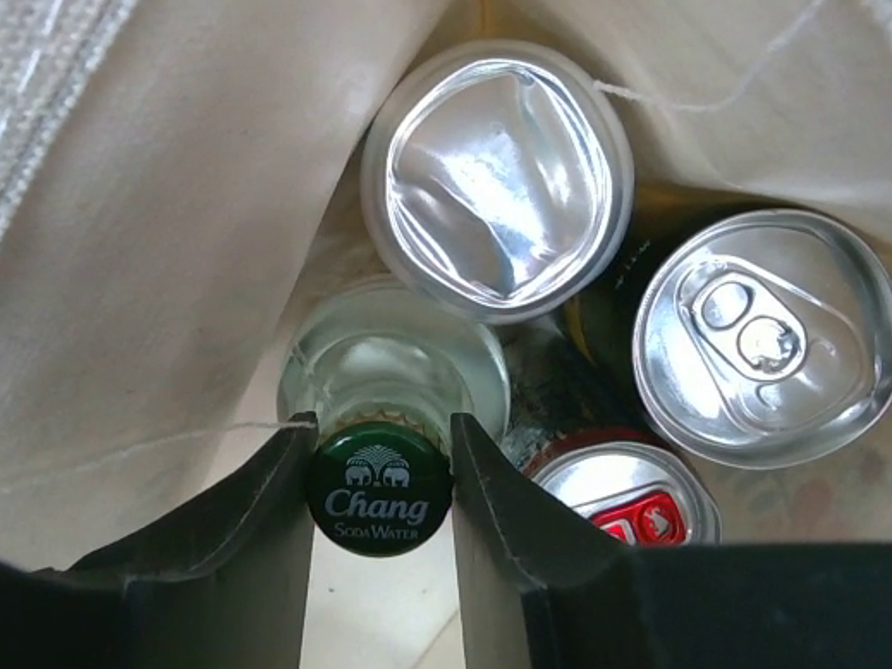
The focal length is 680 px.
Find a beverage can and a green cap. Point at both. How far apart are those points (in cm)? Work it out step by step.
Beverage can: at (499, 172), depth ≈ 13.0 cm
Green cap: at (380, 480), depth ≈ 12.5 cm
Difference across the image ≈ 6.2 cm
Depth difference = 13.0 - 12.5 = 0.5 cm
Total distance = √(difference across the image² + depth difference²) = √(6.2² + 0.5²) = 6.2 cm
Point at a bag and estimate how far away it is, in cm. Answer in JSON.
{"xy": [162, 129], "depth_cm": 6.4}
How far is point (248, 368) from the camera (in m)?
0.130
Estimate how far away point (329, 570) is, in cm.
31.1
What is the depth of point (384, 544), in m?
0.128
